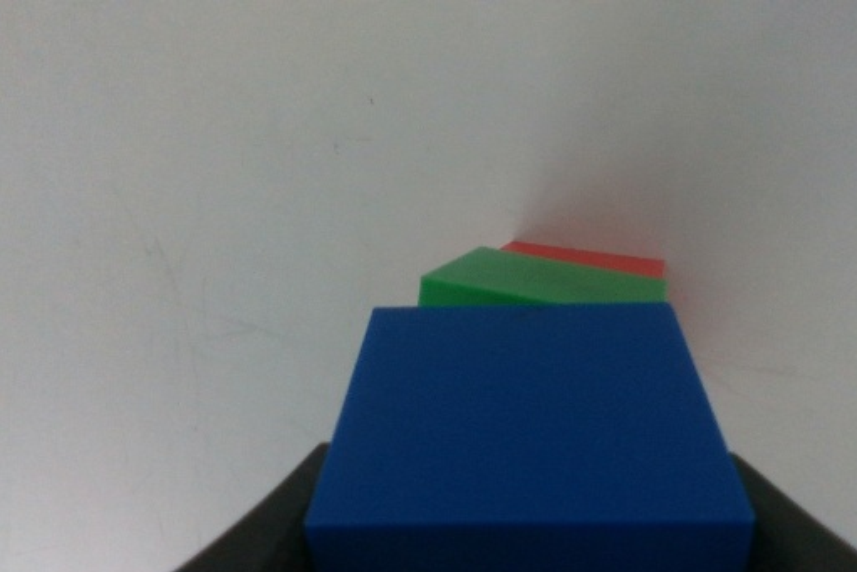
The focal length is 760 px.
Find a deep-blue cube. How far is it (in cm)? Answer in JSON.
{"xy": [527, 483], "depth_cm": 9.2}
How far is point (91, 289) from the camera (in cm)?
28.4
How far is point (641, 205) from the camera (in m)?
0.24
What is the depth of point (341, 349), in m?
0.27
